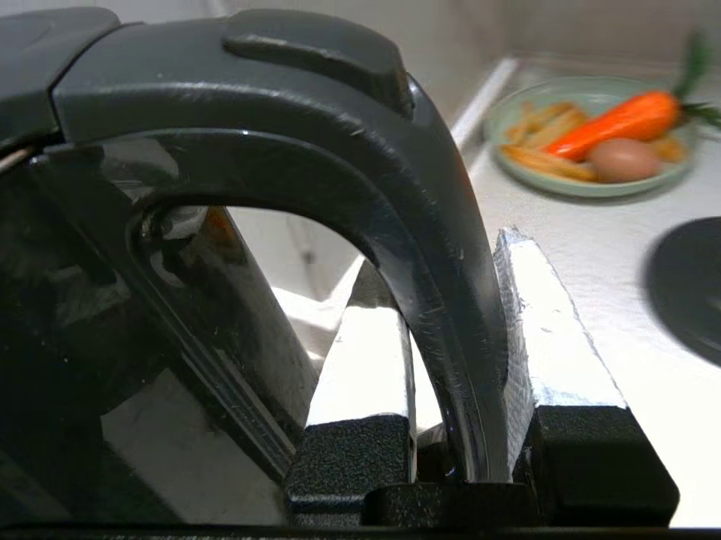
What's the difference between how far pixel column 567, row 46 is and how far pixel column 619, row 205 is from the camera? 10.2 cm
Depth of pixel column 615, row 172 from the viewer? 40.3 cm
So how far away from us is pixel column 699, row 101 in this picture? 46.3 cm
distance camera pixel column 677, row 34 45.2 cm
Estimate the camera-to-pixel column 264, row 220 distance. 29.5 cm
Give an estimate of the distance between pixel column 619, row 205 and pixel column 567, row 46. 21.3 cm
